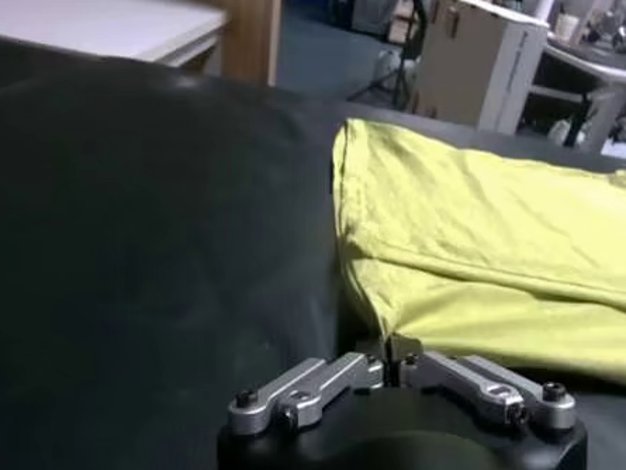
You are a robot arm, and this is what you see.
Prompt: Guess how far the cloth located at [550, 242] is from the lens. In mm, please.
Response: 342 mm

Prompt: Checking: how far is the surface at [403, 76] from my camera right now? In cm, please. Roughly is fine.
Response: 354 cm

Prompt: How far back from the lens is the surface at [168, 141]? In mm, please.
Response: 402 mm

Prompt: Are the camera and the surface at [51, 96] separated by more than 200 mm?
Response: Yep

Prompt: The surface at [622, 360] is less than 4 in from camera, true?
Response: Nope

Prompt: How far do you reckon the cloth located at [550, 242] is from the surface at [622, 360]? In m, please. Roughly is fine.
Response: 0.12 m

